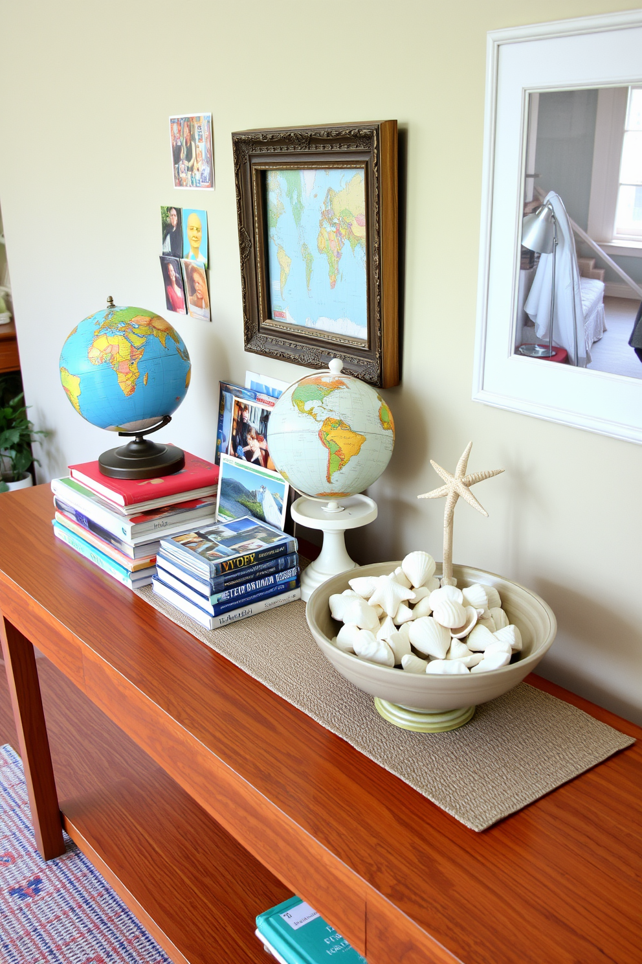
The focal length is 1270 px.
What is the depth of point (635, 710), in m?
1.68
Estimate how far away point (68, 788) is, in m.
2.34
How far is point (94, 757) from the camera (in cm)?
241.7
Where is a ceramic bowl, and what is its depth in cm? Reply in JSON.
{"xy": [428, 687], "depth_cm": 148.0}
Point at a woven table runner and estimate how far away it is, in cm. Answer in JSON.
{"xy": [428, 764], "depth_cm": 153.7}
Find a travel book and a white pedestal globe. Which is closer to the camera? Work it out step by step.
Travel book: pixel (134, 521), depth ≈ 200.1 cm
White pedestal globe: pixel (331, 459), depth ≈ 176.1 cm
Compare the depths: 176.1 < 200.1
Closer to the camera: white pedestal globe
